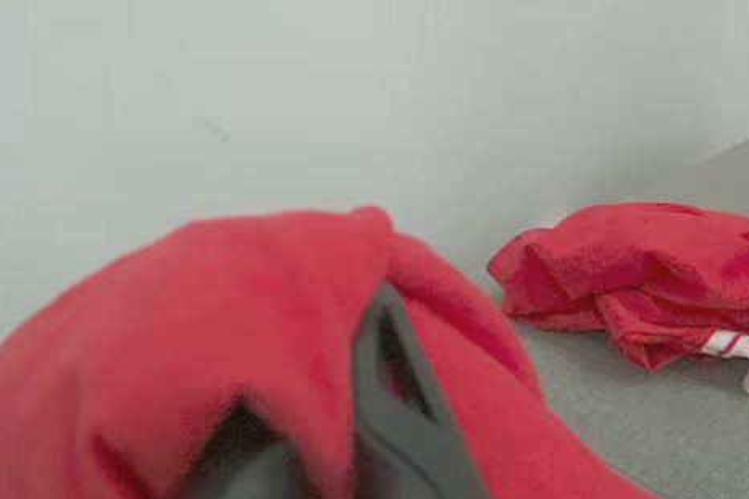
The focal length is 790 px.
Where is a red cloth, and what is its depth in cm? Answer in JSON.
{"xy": [677, 276], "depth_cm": 49.9}
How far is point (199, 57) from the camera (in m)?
0.677
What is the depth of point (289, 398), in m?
0.082
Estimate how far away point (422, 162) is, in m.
0.917
